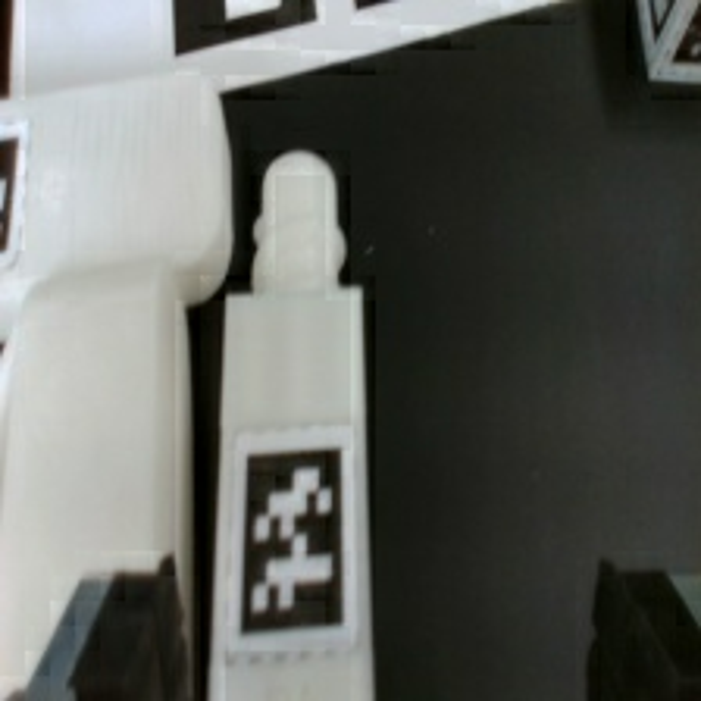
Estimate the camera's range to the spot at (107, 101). The camera is 12.6 cm from the spot at (107, 101).
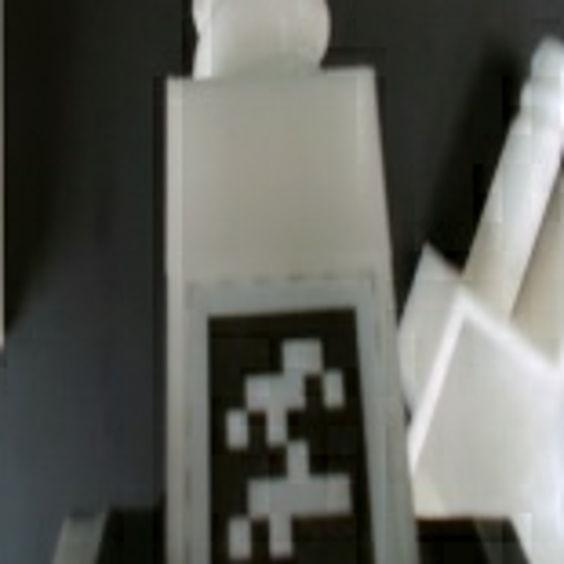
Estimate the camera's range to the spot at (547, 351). The camera is 17.0 cm from the spot at (547, 351).
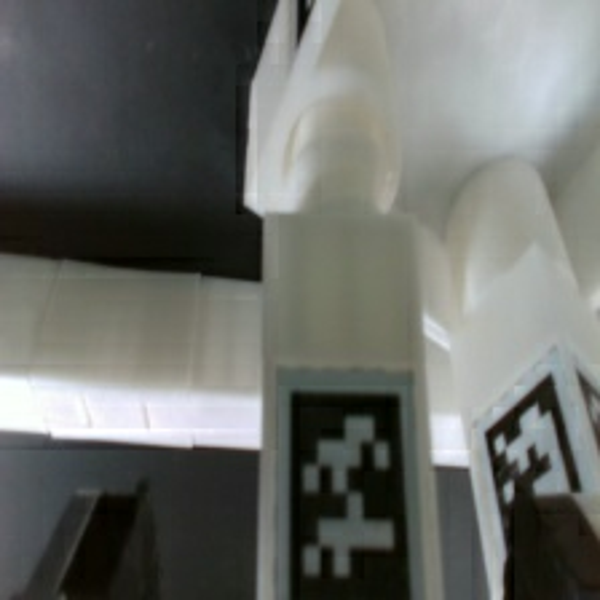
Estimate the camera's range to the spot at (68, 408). The camera is 13.9 cm from the spot at (68, 408).
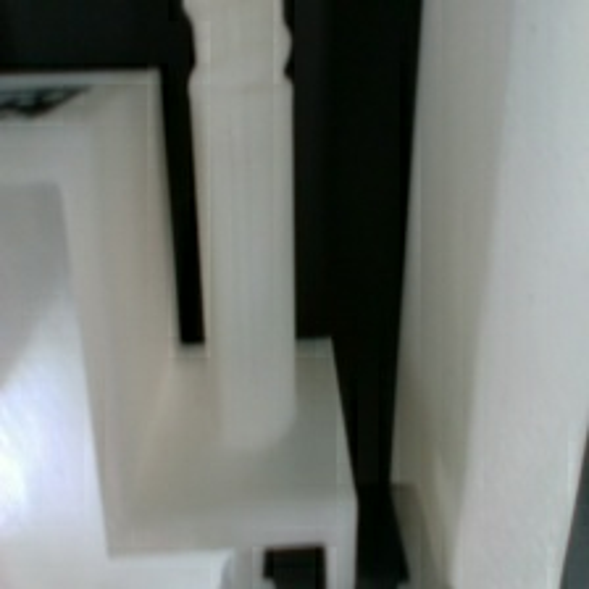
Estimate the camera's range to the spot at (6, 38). The camera is 6.8 cm from the spot at (6, 38).
